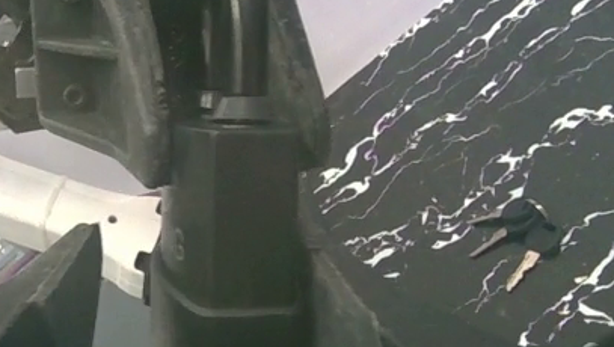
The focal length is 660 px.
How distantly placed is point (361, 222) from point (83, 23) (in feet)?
1.412

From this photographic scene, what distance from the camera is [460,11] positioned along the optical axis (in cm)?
67.8

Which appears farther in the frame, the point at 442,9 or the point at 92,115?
the point at 442,9

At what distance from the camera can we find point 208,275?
115 millimetres

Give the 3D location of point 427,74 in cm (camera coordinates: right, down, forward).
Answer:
(11.2, -9.5, 65.0)

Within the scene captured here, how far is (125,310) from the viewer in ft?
2.413

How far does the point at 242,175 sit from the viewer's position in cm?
11.4

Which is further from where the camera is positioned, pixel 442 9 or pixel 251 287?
pixel 442 9

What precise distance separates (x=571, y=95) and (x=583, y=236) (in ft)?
0.414

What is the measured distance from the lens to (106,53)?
0.152 meters

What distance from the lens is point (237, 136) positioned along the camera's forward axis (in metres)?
0.113

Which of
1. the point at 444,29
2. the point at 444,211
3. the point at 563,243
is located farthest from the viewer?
the point at 444,29

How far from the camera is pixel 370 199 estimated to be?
59.3 cm

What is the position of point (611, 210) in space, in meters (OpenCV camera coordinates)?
(0.189, 0.023, 0.447)

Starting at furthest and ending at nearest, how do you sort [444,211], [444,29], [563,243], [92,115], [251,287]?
[444,29] → [444,211] → [563,243] → [92,115] → [251,287]

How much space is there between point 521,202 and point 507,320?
0.085 metres

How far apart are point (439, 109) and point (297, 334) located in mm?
511

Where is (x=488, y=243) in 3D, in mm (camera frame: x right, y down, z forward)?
(124, 49, 486)

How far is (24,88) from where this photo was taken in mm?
186

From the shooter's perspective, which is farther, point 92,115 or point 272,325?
point 92,115

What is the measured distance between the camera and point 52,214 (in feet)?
1.497

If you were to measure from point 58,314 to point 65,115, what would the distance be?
3.68 inches

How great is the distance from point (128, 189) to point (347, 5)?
1.148ft
